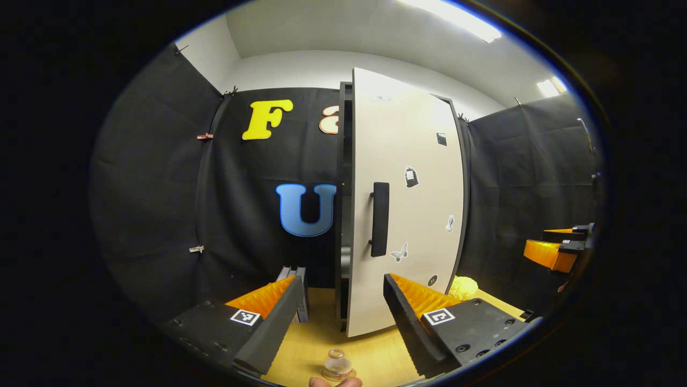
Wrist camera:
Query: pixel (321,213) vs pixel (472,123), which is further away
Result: Pixel (472,123)
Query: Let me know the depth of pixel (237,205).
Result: 810 mm
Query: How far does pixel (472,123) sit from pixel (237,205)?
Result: 1890 mm
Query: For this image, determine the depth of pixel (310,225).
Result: 861 mm
